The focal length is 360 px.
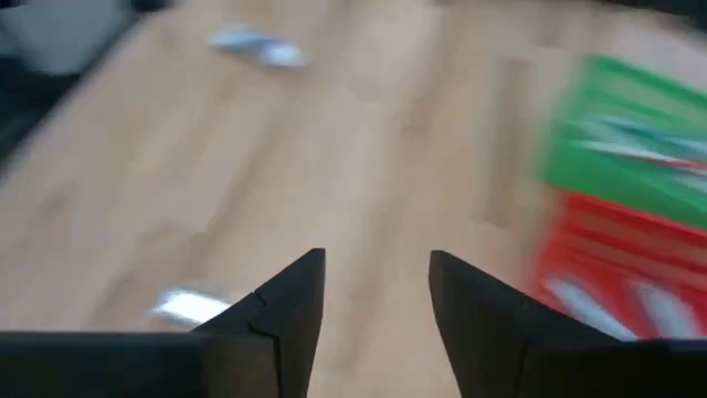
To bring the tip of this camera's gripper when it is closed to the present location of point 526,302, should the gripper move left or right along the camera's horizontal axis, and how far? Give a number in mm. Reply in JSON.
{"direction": "right", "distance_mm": 25}

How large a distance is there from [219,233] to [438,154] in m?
0.194

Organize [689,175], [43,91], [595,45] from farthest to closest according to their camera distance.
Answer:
[595,45], [43,91], [689,175]

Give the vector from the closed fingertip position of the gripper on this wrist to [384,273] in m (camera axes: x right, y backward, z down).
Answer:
(0.015, -0.154, 0.034)

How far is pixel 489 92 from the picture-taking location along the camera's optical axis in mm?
351

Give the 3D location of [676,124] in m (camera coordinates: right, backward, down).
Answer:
(0.274, -0.297, -0.064)

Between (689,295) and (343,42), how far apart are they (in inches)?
14.47

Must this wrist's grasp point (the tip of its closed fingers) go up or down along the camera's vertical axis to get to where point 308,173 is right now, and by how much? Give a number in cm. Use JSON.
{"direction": "up", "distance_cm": 4.2}

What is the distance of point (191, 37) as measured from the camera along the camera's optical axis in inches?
15.16

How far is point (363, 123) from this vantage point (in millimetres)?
330

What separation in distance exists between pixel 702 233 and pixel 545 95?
0.596 ft

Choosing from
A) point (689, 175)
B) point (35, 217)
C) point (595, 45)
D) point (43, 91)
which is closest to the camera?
point (689, 175)

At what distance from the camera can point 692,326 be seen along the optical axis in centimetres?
24.2

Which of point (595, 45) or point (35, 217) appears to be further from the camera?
point (595, 45)

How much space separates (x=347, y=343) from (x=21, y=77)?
404 millimetres

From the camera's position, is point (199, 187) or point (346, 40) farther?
point (346, 40)

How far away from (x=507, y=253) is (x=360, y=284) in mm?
115

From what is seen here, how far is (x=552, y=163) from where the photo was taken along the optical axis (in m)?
0.271

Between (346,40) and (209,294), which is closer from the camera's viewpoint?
(209,294)

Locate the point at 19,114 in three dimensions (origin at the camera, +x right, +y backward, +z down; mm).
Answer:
(-302, -324, -79)

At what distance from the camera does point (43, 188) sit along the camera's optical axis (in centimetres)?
29.4

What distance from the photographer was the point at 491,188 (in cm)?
29.9

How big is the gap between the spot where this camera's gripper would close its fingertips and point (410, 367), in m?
0.156

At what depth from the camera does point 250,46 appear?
13.91 inches

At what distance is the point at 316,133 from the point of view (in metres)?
0.324

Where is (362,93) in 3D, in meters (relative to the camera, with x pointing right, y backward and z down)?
(0.012, -0.348, -0.105)

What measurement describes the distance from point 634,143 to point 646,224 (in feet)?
0.255
